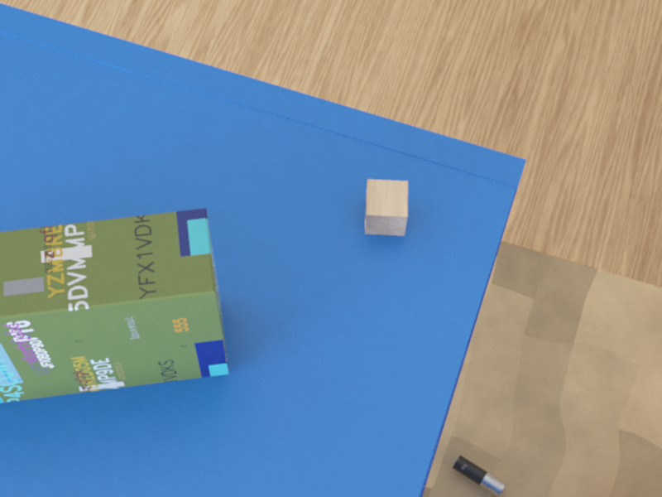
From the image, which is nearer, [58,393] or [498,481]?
[58,393]

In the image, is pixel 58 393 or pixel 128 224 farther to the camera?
pixel 58 393

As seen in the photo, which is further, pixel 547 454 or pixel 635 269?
pixel 635 269

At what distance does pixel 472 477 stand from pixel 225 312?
627mm

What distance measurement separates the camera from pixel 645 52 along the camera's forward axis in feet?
6.97

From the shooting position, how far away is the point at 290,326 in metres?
0.56

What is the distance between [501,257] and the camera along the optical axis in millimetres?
1248

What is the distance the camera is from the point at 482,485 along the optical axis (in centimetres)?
113.0

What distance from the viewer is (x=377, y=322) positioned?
1.833 ft

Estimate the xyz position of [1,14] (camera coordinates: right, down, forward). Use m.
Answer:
(-0.171, -0.121, 0.633)

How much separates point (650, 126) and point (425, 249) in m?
1.57

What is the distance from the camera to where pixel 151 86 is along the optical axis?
615 mm

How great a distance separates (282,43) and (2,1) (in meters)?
0.50

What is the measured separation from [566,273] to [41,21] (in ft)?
2.42

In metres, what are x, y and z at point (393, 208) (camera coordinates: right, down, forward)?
(0.029, -0.019, 0.564)

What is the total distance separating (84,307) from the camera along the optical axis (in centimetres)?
46.5

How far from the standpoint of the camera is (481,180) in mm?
594
